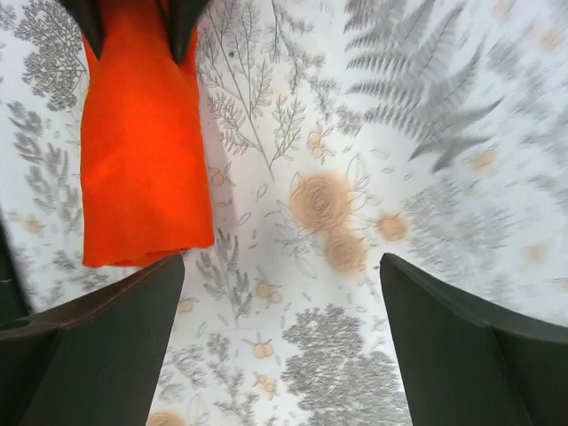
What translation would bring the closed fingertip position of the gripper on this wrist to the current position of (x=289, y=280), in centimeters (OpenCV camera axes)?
(0.5, 2.8, 11.0)

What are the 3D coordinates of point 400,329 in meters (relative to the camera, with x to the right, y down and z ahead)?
(0.041, 0.040, 0.123)

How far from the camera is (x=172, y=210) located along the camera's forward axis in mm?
207

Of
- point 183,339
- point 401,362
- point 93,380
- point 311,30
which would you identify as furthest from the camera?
point 183,339

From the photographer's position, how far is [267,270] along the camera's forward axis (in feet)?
0.852

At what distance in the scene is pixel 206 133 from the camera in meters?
0.253

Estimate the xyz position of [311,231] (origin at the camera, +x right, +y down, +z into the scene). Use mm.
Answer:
(20, 10, 256)

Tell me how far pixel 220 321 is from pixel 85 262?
104 millimetres

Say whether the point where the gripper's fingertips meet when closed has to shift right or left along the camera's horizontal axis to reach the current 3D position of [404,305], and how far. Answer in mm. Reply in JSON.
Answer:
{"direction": "right", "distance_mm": 42}

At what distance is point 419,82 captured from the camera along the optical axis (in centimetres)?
24.4

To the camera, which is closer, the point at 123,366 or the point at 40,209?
the point at 123,366

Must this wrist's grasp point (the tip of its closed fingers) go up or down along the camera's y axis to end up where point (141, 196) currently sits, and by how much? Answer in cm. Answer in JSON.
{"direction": "up", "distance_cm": 3.1}

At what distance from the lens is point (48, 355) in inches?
2.54

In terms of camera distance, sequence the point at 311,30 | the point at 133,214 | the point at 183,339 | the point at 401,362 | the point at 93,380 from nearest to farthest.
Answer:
the point at 93,380
the point at 401,362
the point at 133,214
the point at 311,30
the point at 183,339

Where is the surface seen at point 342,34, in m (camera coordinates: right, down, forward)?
(0.041, -0.129, 0.244)

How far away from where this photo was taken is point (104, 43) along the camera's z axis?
209mm

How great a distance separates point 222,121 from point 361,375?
0.217 metres

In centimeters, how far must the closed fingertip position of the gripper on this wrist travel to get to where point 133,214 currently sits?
10.3

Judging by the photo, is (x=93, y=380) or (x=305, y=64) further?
(x=305, y=64)

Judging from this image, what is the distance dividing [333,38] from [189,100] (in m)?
0.110

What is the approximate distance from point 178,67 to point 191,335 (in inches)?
7.63

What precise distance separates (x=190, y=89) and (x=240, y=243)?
0.113m

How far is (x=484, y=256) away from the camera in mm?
252

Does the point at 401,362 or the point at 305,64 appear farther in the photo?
the point at 305,64

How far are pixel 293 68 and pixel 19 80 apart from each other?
20.3 cm

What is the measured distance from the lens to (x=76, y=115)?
25.6 centimetres

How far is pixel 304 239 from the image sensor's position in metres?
0.257
